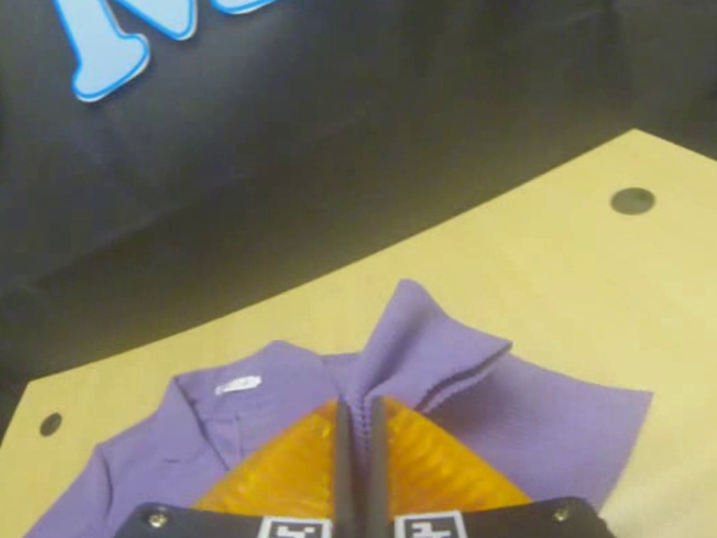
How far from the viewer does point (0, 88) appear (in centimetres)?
37.8

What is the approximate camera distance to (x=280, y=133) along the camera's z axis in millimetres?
457

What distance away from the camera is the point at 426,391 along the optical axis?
0.542ft

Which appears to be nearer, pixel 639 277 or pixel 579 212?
pixel 639 277

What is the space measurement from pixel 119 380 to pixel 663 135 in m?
0.884

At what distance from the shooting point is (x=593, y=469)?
21.0 cm

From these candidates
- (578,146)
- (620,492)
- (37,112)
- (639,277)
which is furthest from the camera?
(578,146)

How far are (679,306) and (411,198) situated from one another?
1.114 ft

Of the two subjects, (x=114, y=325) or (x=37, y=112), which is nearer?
(x=37, y=112)

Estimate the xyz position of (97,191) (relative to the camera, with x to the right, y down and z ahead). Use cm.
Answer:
(-32.9, -9.9, 47.3)

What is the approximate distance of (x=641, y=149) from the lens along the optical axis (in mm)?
495

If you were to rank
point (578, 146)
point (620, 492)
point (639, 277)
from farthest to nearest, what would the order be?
point (578, 146), point (639, 277), point (620, 492)

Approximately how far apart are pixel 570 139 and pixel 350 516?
577 mm

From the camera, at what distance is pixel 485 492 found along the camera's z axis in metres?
0.090

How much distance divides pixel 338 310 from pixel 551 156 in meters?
0.358

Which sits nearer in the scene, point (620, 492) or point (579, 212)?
point (620, 492)

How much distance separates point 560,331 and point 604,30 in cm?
43.9

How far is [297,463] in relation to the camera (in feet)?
0.353

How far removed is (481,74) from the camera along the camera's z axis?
447 millimetres

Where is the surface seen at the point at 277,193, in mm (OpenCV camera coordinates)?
(-95, -100, 501)

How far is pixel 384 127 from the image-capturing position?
0.469 m

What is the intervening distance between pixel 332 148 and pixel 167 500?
0.461 metres

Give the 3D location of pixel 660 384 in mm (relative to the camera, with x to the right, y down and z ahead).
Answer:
(224, 108, 263)
